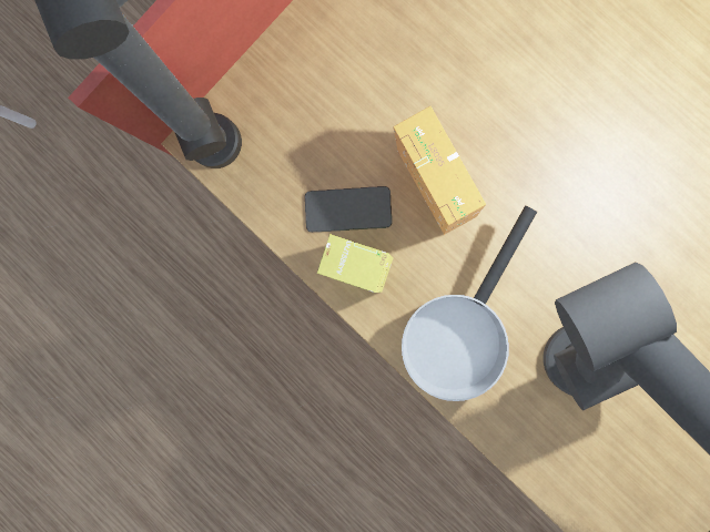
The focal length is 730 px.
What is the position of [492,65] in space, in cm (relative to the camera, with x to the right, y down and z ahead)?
(23.8, -34.8, 126.2)

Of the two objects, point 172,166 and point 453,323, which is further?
point 172,166

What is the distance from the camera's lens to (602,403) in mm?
1230

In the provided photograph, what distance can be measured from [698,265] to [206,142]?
0.838m

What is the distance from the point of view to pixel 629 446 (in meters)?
1.224

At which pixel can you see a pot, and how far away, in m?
(462,334), 1.251 m

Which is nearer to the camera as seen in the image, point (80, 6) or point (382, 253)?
point (80, 6)

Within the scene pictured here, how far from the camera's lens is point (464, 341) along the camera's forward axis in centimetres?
125.0

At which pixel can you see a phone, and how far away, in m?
[348,208], 1.271 m

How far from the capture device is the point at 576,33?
1250 mm

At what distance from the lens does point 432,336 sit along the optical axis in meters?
1.256

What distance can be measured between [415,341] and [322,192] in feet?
1.009

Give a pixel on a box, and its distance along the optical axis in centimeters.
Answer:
[355,264], 110.1 centimeters

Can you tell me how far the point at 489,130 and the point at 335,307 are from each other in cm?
40.9

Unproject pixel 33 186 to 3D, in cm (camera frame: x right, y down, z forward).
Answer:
(-93.1, -23.0, 210.8)

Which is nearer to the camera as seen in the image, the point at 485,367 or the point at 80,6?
the point at 80,6

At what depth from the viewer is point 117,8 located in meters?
0.693

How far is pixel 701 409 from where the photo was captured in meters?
0.851

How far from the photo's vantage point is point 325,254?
1.106 meters

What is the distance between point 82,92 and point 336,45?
46.7cm
